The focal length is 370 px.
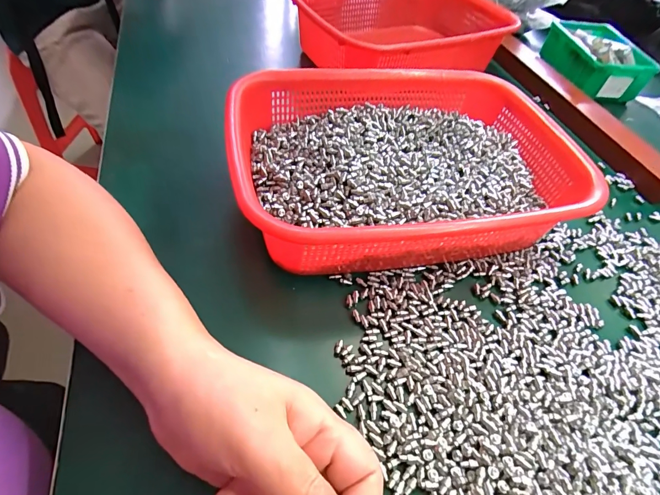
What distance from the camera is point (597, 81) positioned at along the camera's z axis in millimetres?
508

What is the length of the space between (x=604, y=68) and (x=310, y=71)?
0.42 metres

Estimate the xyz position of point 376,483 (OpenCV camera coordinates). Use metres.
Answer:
(0.021, 0.108, 0.168)

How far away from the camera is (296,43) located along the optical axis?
0.56 metres

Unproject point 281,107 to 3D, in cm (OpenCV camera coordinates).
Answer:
(-4.6, -13.5, 35.2)

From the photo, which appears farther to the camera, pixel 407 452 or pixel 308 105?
pixel 308 105

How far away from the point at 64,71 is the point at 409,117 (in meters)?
0.85

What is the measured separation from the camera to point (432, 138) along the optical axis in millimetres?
372

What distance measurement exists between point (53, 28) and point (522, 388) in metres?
1.07

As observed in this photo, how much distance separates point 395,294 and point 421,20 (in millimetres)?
621

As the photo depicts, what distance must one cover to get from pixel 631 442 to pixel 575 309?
9.7 centimetres

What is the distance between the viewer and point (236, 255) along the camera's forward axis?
28.6cm

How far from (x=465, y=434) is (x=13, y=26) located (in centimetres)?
109.0

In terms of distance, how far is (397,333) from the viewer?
0.863 feet

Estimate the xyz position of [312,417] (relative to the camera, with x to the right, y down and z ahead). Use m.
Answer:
(-0.008, 0.079, 0.171)

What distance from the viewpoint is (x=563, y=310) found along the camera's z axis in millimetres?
292

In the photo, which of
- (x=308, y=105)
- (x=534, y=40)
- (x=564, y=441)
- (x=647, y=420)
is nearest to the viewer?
(x=564, y=441)

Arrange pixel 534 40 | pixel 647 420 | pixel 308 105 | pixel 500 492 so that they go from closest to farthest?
pixel 500 492 < pixel 647 420 < pixel 308 105 < pixel 534 40

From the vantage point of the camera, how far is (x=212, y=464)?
0.15 metres

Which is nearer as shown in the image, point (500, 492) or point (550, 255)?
point (500, 492)

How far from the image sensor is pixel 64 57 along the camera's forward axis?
80.9 cm

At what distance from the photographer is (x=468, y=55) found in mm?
506

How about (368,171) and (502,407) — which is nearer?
(502,407)
